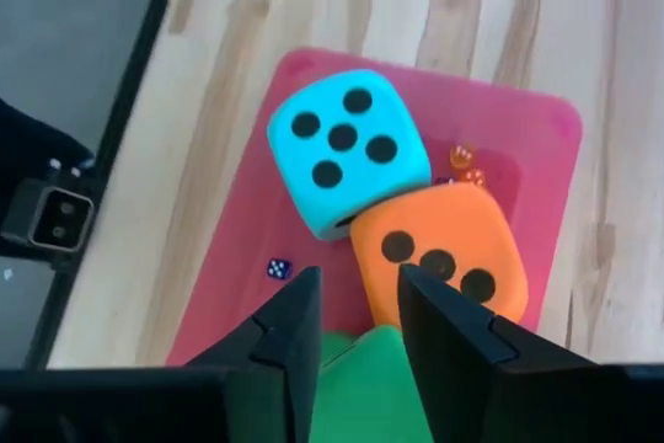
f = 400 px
Is the width of the teal die near 347,145 above 50 millimeters? Yes or no?
Answer:
yes
